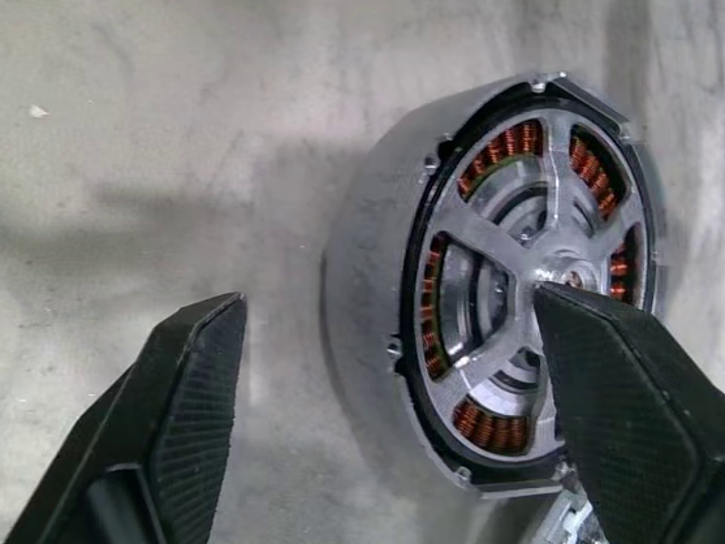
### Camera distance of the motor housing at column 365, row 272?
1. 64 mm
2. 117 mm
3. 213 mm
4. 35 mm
2. 117 mm

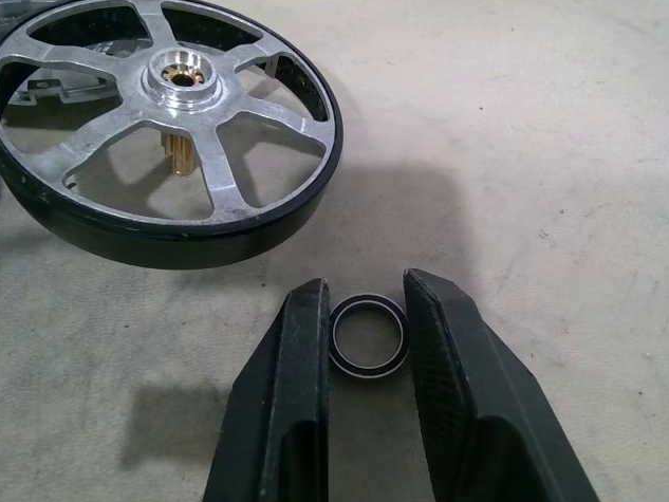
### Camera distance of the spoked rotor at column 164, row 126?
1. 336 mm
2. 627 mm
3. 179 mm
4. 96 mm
4. 96 mm

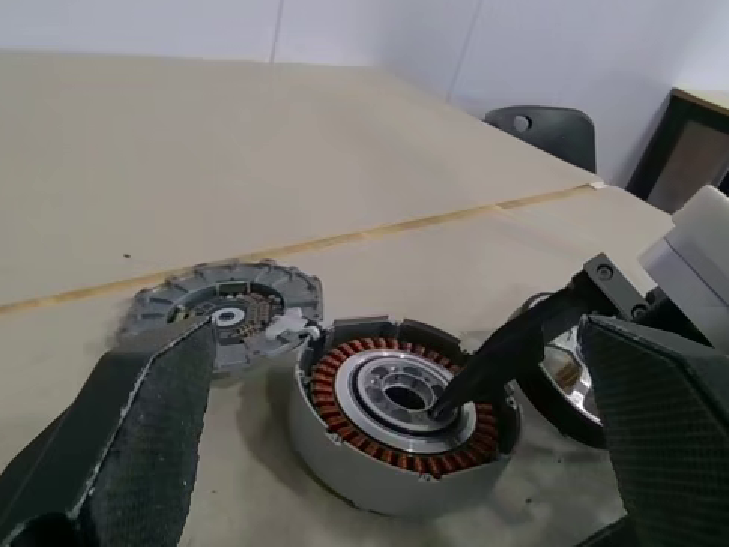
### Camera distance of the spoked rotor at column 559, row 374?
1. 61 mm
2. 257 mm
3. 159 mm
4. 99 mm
2. 257 mm

